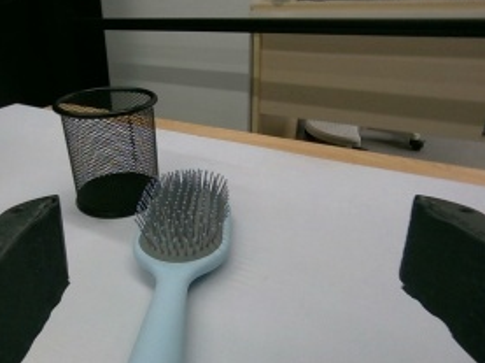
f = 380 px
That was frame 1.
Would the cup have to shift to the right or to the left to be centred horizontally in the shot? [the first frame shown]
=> right
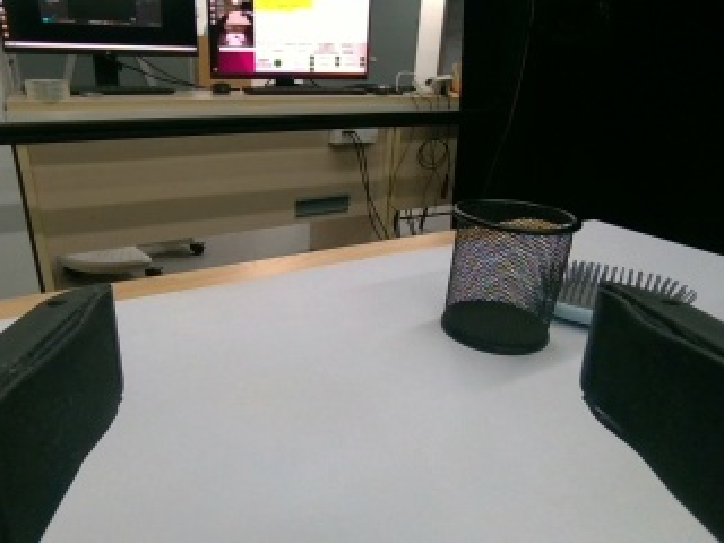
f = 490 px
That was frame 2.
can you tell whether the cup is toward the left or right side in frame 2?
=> right
